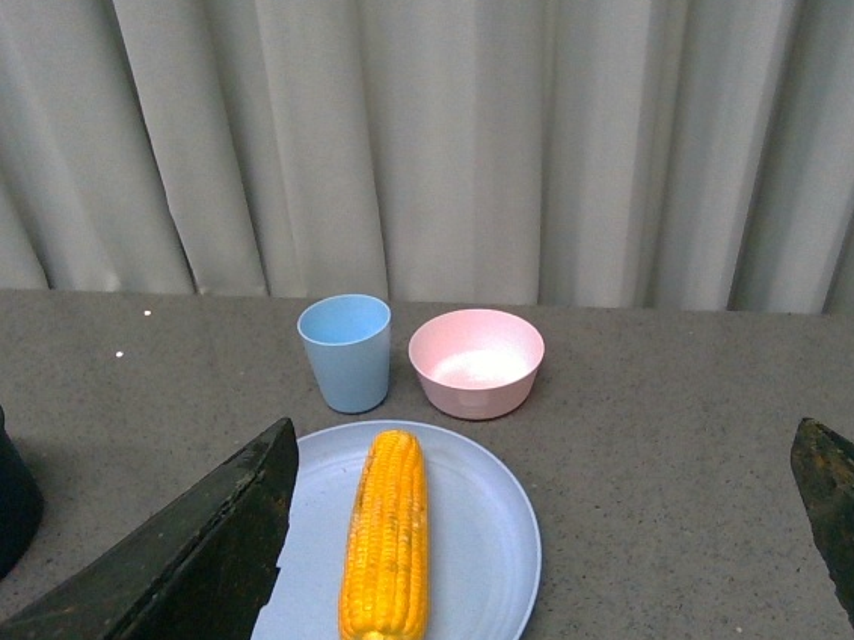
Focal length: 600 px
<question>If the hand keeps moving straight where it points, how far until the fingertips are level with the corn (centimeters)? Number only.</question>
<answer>12.3</answer>
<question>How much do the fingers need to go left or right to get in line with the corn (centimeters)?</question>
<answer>left: 6.2</answer>
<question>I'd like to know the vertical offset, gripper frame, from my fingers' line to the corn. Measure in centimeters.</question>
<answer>down: 23.4</answer>
